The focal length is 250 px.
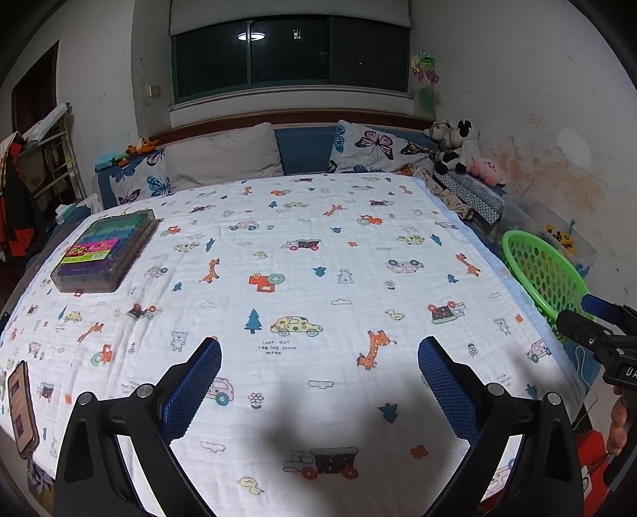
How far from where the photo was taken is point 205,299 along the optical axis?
0.276 metres

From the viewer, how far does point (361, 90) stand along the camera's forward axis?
158.8cm

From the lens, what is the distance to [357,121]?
1393 millimetres

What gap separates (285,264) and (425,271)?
0.628ft

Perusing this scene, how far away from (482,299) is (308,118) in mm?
1512

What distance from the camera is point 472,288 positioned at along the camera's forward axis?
0.285 meters

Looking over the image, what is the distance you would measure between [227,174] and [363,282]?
1.019 meters

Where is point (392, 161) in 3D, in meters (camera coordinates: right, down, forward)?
(0.390, -0.573, 1.150)

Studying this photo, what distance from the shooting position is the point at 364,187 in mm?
544

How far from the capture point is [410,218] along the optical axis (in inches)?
16.86

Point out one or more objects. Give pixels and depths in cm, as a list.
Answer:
- white blanket (319, 286): 29.2 cm

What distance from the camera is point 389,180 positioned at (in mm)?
593

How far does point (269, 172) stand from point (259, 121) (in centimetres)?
51.8

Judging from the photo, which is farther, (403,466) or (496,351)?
(496,351)

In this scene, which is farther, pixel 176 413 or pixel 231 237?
pixel 231 237

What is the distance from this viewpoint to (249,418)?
171mm

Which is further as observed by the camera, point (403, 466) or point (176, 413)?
point (403, 466)

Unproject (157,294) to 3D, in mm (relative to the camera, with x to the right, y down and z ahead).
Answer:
(-219, 32, 282)
